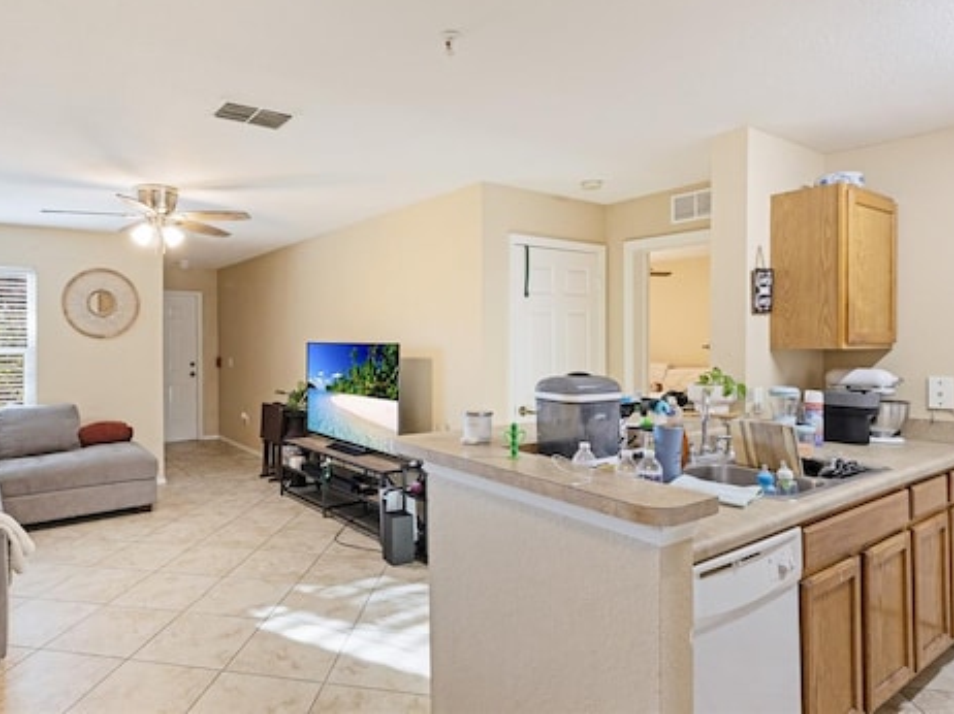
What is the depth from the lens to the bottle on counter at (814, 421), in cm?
276.2
